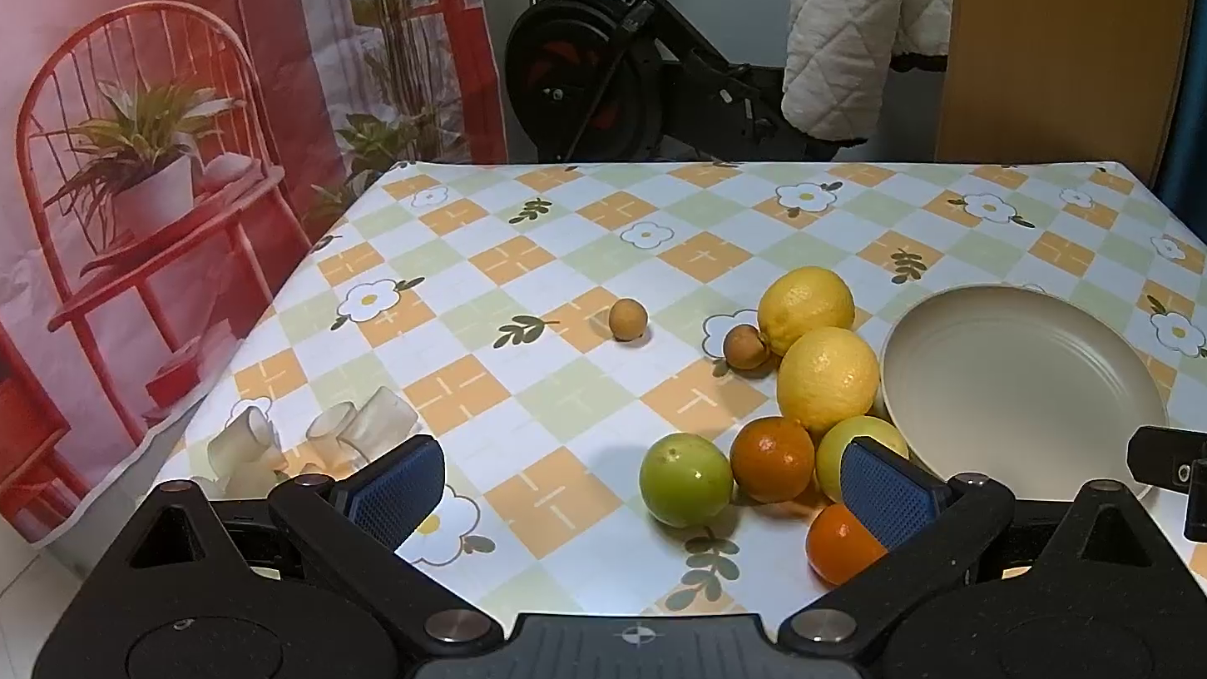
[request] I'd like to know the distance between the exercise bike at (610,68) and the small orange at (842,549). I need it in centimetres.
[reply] Best guess: 122.6 centimetres.
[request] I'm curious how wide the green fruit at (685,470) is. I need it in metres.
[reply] About 0.044 metres, judging by the image.
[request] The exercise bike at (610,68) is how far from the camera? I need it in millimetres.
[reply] The camera is 1302 millimetres from the exercise bike at (610,68).
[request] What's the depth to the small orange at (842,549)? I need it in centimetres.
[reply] Maybe 25.2 centimetres.
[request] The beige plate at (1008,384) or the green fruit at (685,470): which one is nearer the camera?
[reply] The green fruit, by the look of it.
